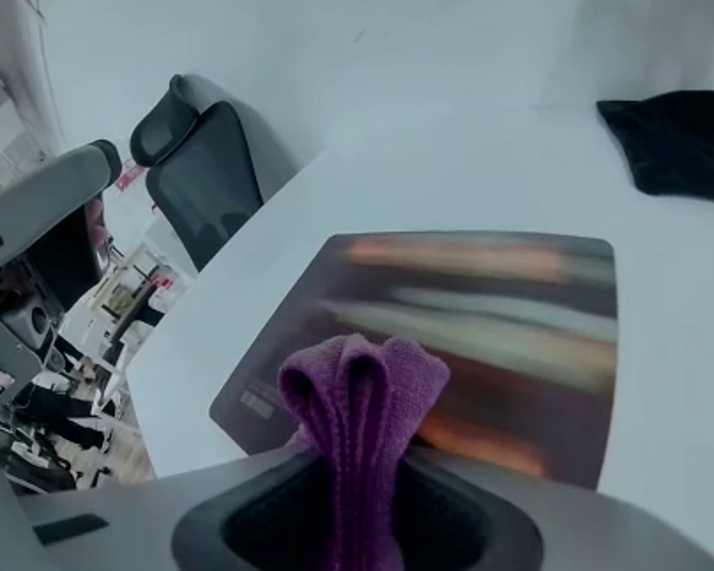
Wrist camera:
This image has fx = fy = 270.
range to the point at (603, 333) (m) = 0.102
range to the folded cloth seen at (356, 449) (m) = 0.086
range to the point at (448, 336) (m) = 0.143
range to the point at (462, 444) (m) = 0.101
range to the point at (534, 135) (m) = 0.264
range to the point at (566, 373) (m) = 0.100
